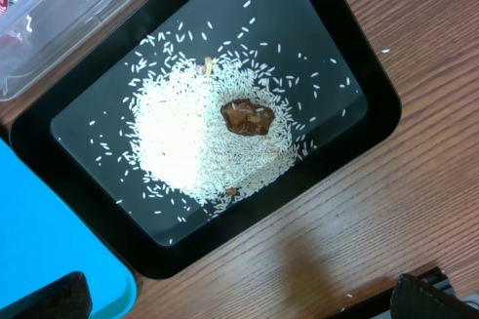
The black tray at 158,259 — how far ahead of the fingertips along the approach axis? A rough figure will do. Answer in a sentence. Counting only the direction the gripper points, the black tray at 158,259 is ahead of the jaw tips by 19 centimeters.
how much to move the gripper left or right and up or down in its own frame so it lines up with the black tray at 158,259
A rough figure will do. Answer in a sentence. To center the black tray at 158,259 on the tool axis, the gripper moves 8 centimeters to the left and 14 centimeters down.
